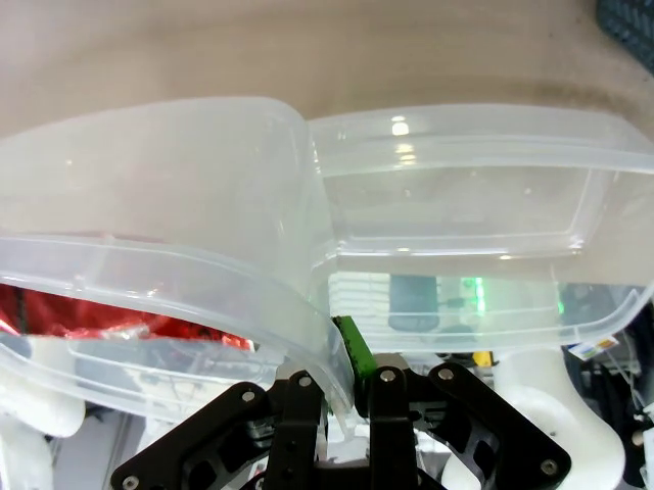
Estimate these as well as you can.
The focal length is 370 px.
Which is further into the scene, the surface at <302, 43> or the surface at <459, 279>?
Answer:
The surface at <459, 279>
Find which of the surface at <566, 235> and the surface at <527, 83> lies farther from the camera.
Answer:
The surface at <566, 235>
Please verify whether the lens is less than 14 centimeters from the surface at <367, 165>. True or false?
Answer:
False
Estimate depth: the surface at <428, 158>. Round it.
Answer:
28 centimeters
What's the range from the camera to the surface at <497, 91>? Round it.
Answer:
23 centimeters
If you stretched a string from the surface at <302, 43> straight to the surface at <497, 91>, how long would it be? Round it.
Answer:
14 centimeters
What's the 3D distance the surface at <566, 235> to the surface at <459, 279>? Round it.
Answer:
13 centimeters
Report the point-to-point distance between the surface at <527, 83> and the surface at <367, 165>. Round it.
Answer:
15 centimeters
